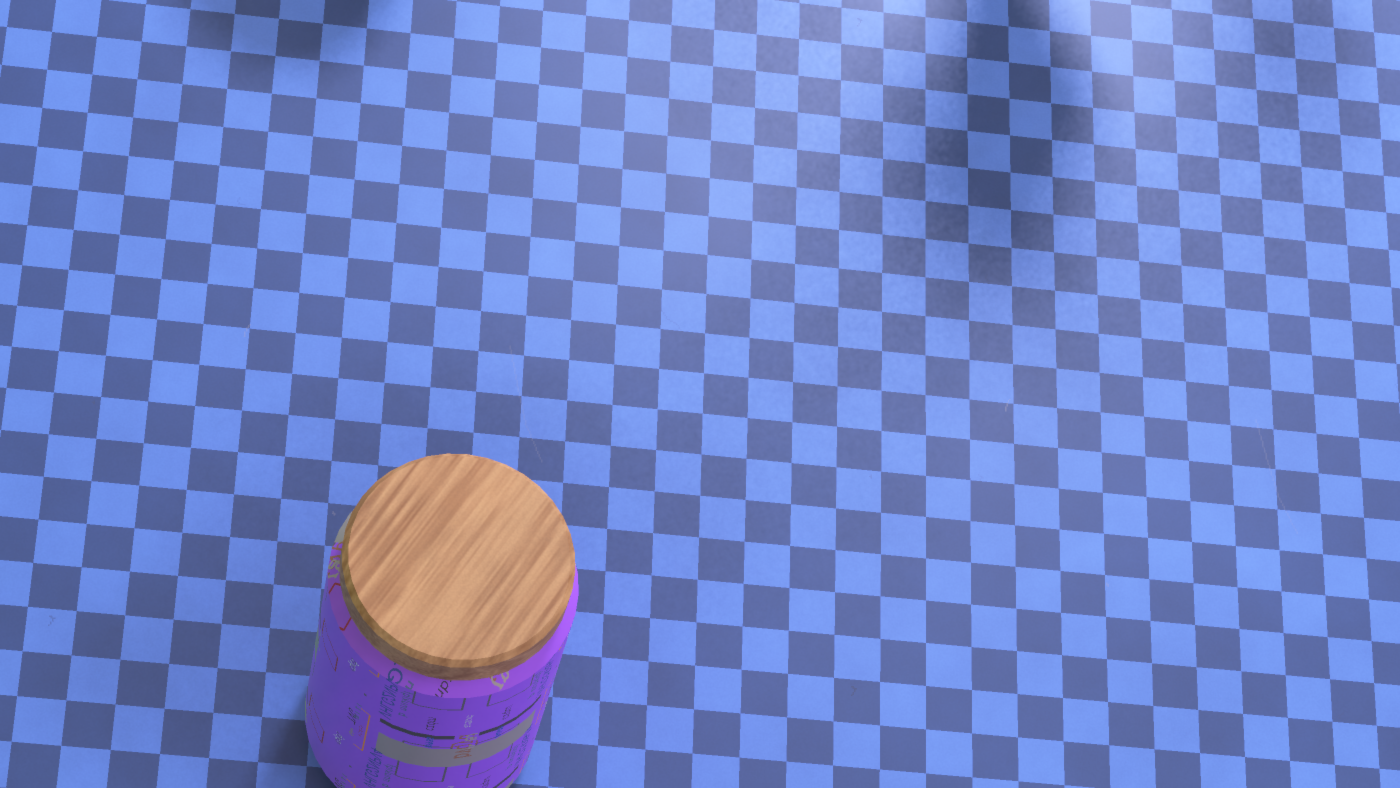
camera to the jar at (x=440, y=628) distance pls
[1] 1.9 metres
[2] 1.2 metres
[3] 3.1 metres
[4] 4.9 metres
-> 2
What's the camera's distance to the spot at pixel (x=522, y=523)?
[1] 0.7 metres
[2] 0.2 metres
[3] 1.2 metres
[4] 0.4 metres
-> 3
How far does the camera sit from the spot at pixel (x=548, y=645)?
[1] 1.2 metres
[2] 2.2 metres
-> 1
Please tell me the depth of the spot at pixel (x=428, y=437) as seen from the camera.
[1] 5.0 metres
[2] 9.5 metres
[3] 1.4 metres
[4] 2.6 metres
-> 3
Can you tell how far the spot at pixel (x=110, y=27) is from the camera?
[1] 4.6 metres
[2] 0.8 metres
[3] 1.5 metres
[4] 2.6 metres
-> 3
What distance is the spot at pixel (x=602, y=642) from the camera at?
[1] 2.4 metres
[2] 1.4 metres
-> 2
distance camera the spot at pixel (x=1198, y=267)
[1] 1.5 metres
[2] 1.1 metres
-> 1
